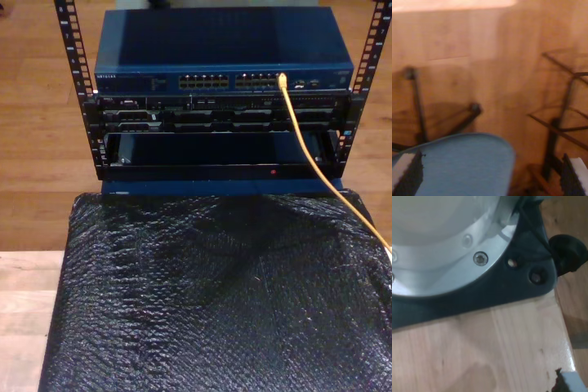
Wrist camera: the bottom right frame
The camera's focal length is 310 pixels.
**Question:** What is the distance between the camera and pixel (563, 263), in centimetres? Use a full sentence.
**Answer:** Relative to the camera, pixel (563, 263) sits at a depth of 19.8 centimetres.

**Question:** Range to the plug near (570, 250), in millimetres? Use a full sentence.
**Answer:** The distance between the lens and the plug near (570, 250) is 196 millimetres.

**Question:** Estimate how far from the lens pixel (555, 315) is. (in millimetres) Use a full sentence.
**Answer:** Pixel (555, 315) is at a depth of 194 millimetres.

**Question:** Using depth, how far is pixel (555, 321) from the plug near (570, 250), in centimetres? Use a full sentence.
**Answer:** The real-world distance between pixel (555, 321) and the plug near (570, 250) is approximately 4.5 centimetres.

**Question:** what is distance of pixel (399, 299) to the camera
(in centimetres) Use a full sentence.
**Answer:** Pixel (399, 299) appears at a camera distance of 16.8 centimetres.

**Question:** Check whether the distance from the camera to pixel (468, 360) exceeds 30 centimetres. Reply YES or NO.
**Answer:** NO

